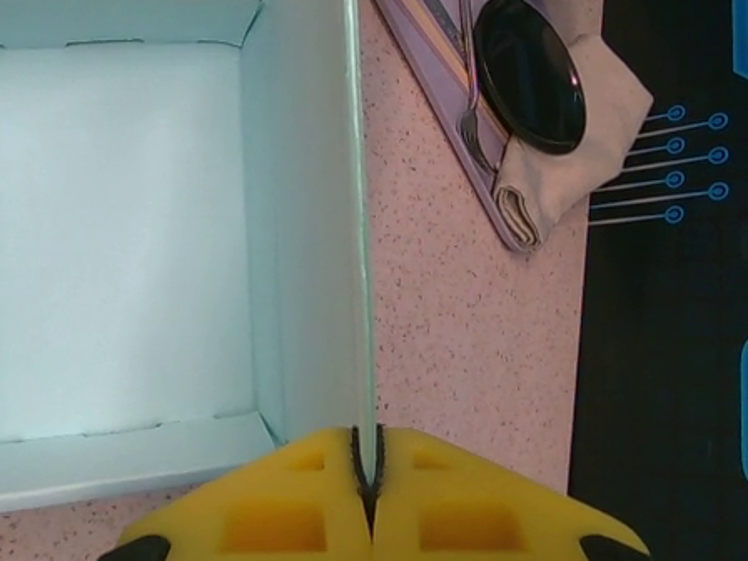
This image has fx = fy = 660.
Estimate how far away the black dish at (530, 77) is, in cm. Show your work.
Physical size ≈ 14.6 cm
Edges: (484, 5), (573, 148)
Apparent size = √((573 − 484)² + (148 − 5)²) = 168 px
Distance from the camera = focal length × physical size / apparent size = 660 × 14.6 / 168 = 57.4 cm
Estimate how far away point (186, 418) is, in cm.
22.4
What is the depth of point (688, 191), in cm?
61.7
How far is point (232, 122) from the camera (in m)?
0.23
